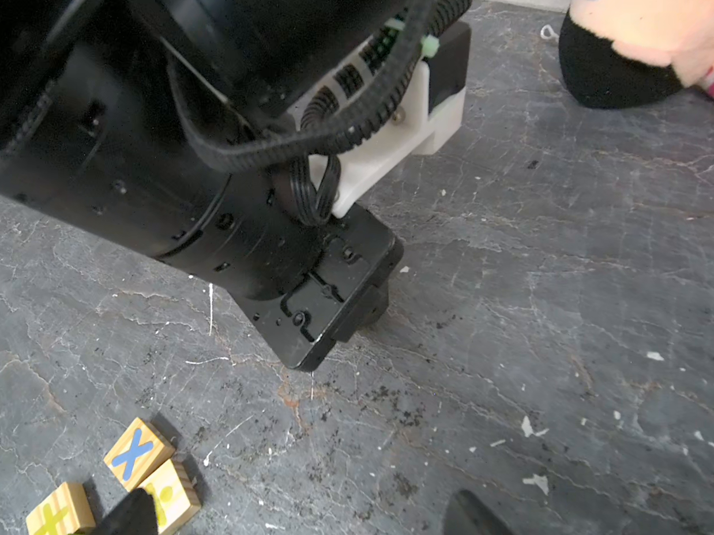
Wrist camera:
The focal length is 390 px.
Prompt: How far is it, along the gripper's heading, from the fingertips to the block located at (62,516) (mm)?
Response: Approx. 81 millimeters

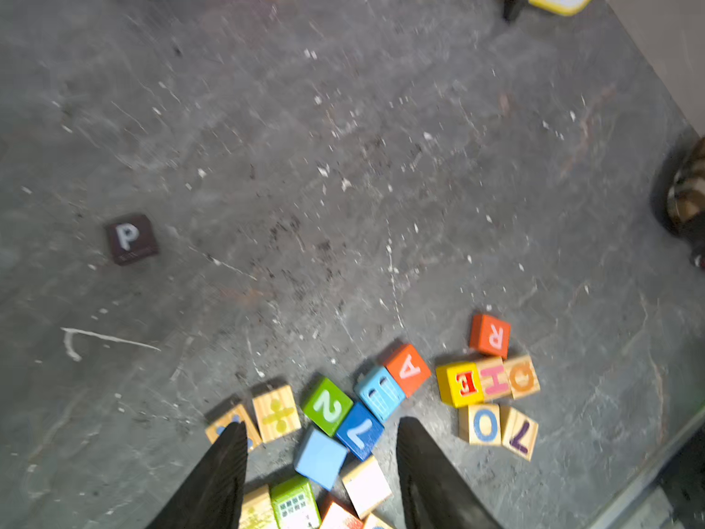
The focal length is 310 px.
Prompt: How far is it, along the gripper's heading, from the fingertips to the blue block located at (322,454) (mm)?
Response: Approx. 85 millimeters

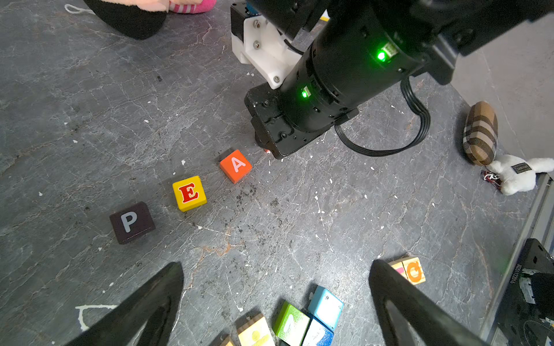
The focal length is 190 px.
Prompt: How far is it, along the gripper's heading, from the fingertips to the blue block located at (326,306) (mm)?
Response: Approx. 63 millimeters

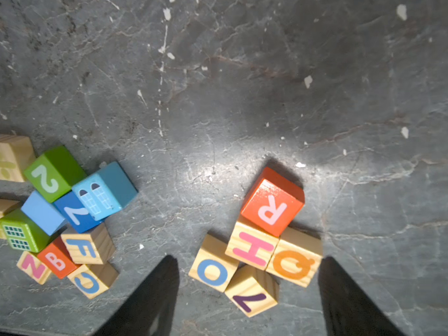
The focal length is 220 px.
Prompt: How far is it, along the gripper's heading, from the fingertips to the cube located at (106,192) (mm)?
Response: Approx. 55 millimeters

